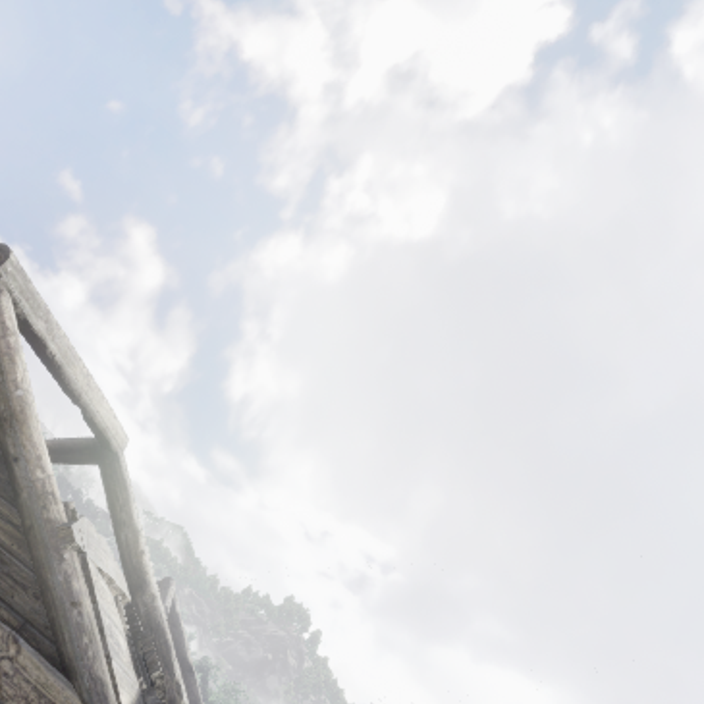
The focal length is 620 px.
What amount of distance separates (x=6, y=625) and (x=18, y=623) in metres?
0.09

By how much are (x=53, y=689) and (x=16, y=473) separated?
187cm

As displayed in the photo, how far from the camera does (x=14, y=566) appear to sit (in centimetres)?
574

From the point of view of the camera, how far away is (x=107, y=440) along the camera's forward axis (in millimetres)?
10692

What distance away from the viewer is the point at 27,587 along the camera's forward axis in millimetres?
5675

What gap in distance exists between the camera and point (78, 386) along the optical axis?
9252mm

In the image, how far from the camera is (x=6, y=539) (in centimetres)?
584

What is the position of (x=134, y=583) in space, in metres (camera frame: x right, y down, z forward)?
(-3.40, 3.42, 10.05)

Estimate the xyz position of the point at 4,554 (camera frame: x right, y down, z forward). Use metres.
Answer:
(-3.14, 1.74, 5.78)

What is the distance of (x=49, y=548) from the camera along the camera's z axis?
5.75 meters

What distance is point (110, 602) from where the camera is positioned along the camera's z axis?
6.78m

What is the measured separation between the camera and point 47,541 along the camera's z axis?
578 centimetres

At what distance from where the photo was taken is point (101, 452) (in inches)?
434

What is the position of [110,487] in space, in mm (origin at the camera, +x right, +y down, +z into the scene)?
(-4110, 2147, 10737)
